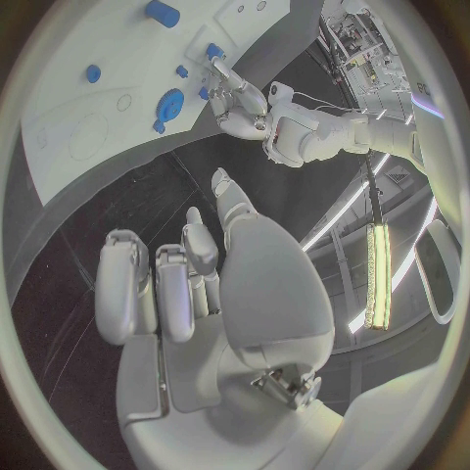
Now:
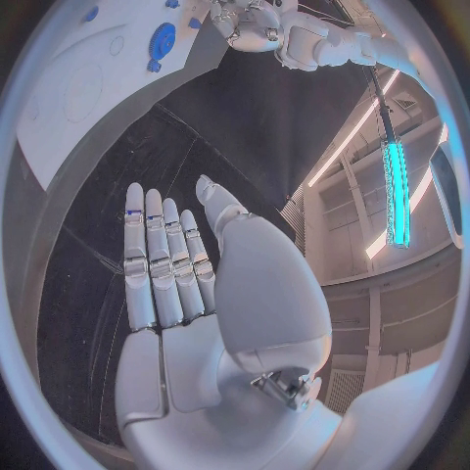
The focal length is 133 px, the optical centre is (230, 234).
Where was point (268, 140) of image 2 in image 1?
[262, 208]
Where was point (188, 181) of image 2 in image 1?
[179, 229]
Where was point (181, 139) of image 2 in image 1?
[181, 186]
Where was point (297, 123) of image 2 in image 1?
[291, 197]
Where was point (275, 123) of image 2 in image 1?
[271, 194]
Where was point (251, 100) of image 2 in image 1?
[252, 167]
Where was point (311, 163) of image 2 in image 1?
[301, 235]
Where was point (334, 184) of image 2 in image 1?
[323, 256]
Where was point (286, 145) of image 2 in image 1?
[278, 216]
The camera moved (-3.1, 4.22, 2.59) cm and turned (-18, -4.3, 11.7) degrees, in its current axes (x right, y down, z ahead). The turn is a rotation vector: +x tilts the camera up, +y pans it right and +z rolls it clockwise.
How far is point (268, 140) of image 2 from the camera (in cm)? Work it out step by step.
In image 1: (262, 208)
Lens distortion: too large to triangulate
Depth by eye ~ 94.3 cm
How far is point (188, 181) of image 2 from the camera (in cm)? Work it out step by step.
In image 1: (179, 229)
Lens distortion: too large to triangulate
Depth by eye ~ 78.1 cm
